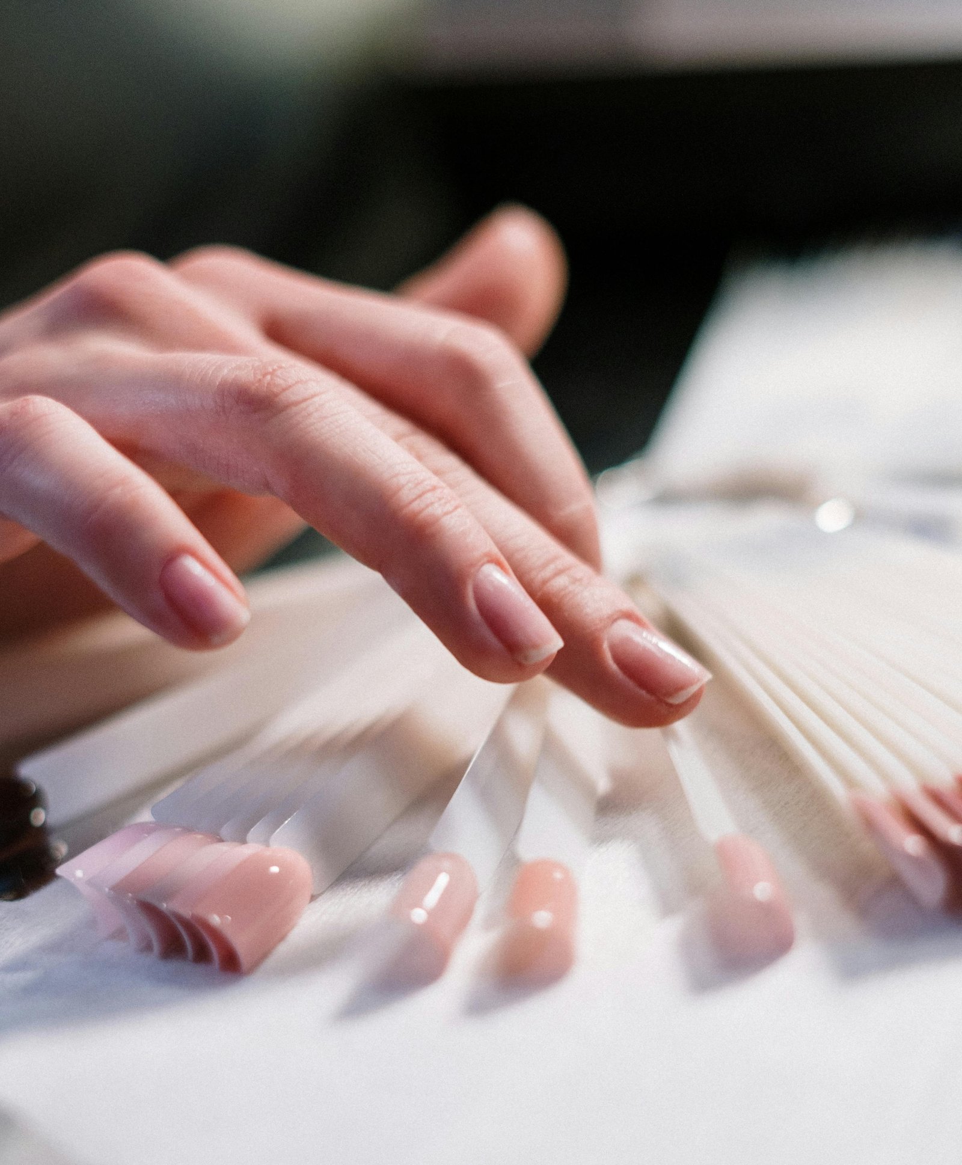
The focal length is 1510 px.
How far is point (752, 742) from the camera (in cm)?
22.2
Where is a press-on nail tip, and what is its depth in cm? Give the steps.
Pixel: (431, 916)
Edge pixels: (409, 982), (452, 854)
Apparent span = √((452 - 409)² + (982 - 854)²) = 135 px
Real span ≈ 1.7 cm
Distance = focal length × real span / apparent span = 1510 × 1.7 / 135 = 19.0 cm
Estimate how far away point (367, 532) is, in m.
0.22
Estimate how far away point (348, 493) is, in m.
0.23
